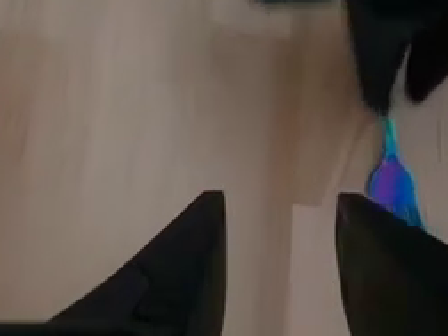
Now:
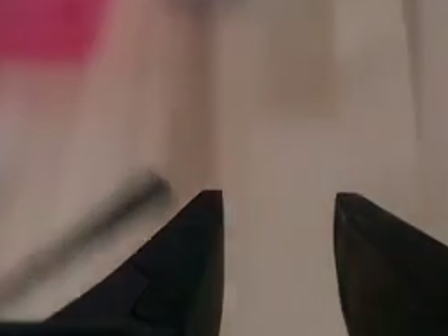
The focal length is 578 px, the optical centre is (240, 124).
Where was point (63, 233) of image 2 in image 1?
out of view
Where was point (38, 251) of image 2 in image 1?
out of view
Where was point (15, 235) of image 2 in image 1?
out of view
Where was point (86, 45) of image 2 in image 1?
out of view
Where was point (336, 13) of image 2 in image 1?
out of view
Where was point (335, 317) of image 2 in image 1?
out of view
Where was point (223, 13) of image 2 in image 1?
out of view
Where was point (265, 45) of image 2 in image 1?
out of view
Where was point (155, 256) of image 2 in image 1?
on the gripper
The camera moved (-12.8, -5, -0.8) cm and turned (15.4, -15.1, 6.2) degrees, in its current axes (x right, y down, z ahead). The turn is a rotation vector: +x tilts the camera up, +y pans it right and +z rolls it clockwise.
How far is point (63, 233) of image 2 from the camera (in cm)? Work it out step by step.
In image 1: out of view, so can't triangulate
Estimated depth ≈ 30.3 cm
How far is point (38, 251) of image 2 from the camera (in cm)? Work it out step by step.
In image 1: out of view, so can't triangulate
Estimated depth ≈ 29.9 cm
